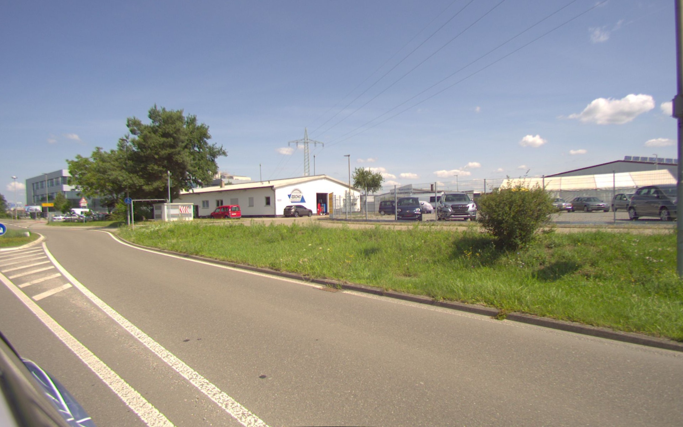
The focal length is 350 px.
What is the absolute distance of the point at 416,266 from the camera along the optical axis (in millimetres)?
7721

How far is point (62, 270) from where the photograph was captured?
9.71 meters

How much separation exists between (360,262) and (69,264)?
9315 mm

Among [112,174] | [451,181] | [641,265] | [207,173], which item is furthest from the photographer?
[207,173]

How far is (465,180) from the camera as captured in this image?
704 inches

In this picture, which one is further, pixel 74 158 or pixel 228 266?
pixel 74 158

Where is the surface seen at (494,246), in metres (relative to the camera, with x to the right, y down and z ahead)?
(3.30, 0.69, 7.38)

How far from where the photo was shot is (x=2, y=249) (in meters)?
16.4

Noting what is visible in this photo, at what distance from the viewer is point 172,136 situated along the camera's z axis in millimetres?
34170

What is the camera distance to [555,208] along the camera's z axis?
7200 millimetres

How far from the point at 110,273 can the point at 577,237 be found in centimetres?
1096

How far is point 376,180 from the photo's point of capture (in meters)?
57.1

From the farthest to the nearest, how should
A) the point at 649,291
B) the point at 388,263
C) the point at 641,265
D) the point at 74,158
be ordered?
the point at 74,158 > the point at 388,263 > the point at 641,265 > the point at 649,291

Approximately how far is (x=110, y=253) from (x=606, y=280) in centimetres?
1556

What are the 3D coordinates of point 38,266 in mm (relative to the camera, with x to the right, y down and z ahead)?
(-8992, 1593, 10723)

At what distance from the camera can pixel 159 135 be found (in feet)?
109

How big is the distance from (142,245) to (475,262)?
566 inches

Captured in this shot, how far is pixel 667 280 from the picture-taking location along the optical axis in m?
5.43

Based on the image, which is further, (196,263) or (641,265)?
(196,263)

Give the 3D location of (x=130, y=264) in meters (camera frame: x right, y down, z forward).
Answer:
(-6.17, 1.51, 10.65)

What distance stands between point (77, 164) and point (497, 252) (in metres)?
58.7

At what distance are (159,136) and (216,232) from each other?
2374 cm

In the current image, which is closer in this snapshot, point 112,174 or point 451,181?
point 451,181
